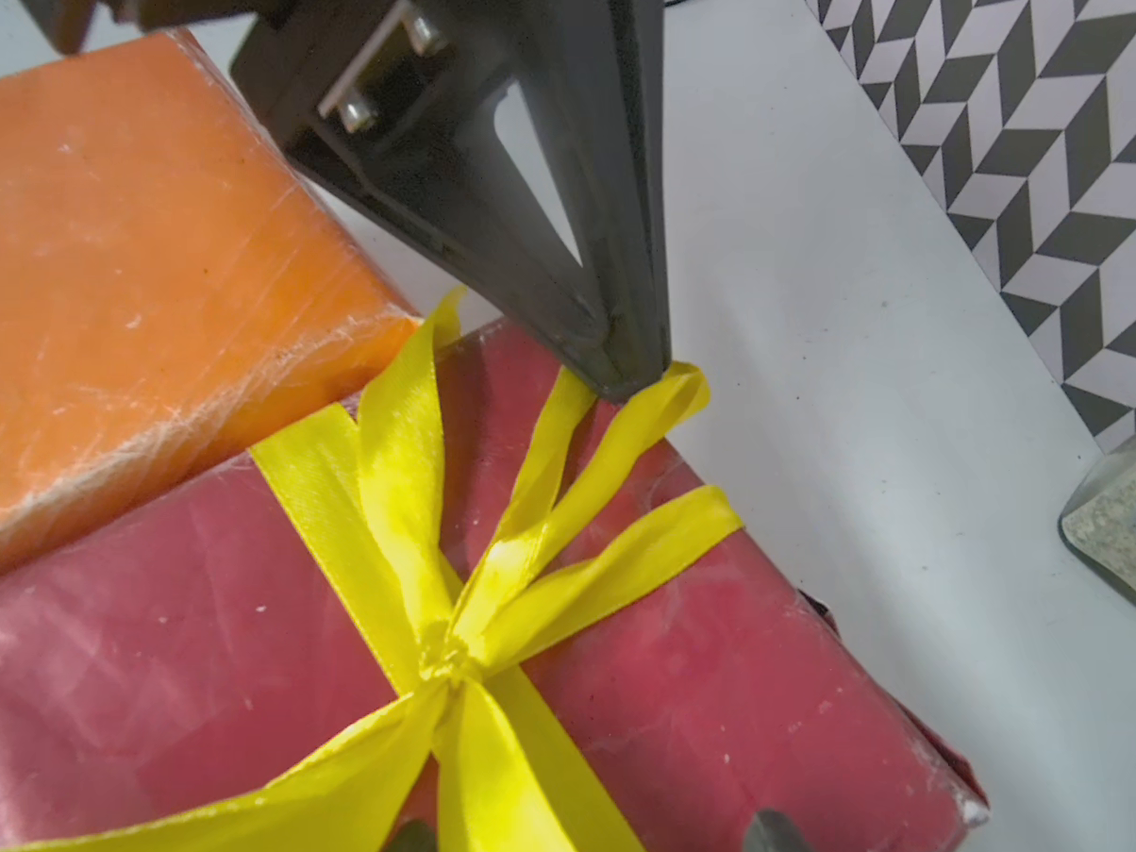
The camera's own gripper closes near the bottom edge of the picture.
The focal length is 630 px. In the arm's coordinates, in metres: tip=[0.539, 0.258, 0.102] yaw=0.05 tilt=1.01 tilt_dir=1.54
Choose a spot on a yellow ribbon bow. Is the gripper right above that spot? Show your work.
Yellow ribbon bow: at (450, 662)
Spot straight below the gripper: (530, 849)
Offset right in the image ≈ -0.015 m
Offset up in the image ≈ 0.025 m
Image right, in the arm's axes = (cos(yaw), sin(yaw)) = (cos(0.05), sin(0.05)) = (0.999, 0.050)
Image up, in the arm's axes = (-sin(yaw), cos(yaw)) = (-0.050, 0.999)
Move = offset right × image right + offset up × image up = -0.015 × (0.999, 0.050) + 0.025 × (-0.050, 0.999) = (-0.016, 0.024) m
Goal = tip + move = (0.539, 0.258) + (-0.016, 0.024) = (0.523, 0.282) m
Distance to move = √((-0.016)² + 0.024²) = 0.029 m
Lined up (within 0.02 m)? 0.029 ≥ 0.02, so no
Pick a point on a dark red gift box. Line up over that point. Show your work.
Dark red gift box: at (676, 692)
Spot straight below the gripper: (530, 849)
Offset right in the image ≈ 0.025 m
Offset up in the image ≈ 0.023 m
Image right, in the arm's axes = (cos(yaw), sin(yaw)) = (cos(0.05), sin(0.05)) = (0.999, 0.050)
Image up, in the arm's axes = (-sin(yaw), cos(yaw)) = (-0.050, 0.999)
Move = offset right × image right + offset up × image up = 0.025 × (0.999, 0.050) + 0.023 × (-0.050, 0.999) = (0.024, 0.024) m
Goal = tip + move = (0.539, 0.258) + (0.024, 0.024) = (0.563, 0.282) m
Distance to move = √(0.024² + 0.024²) = 0.034 m
Lined up to begin with (within 0.02 m)? 0.034 ≥ 0.02, so no
